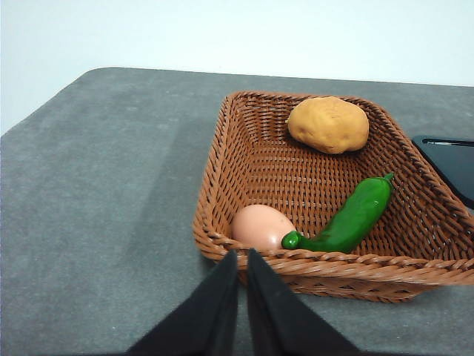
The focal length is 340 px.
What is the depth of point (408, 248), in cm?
27.1
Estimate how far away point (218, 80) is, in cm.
66.1
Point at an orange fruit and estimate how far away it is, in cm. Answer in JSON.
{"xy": [327, 124], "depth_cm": 37.1}
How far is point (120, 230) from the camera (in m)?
0.295
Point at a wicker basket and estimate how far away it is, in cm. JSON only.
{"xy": [222, 162], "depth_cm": 28.4}
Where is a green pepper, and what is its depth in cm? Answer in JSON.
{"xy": [349, 219], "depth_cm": 27.0}
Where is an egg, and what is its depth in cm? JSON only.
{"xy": [261, 226], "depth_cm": 24.1}
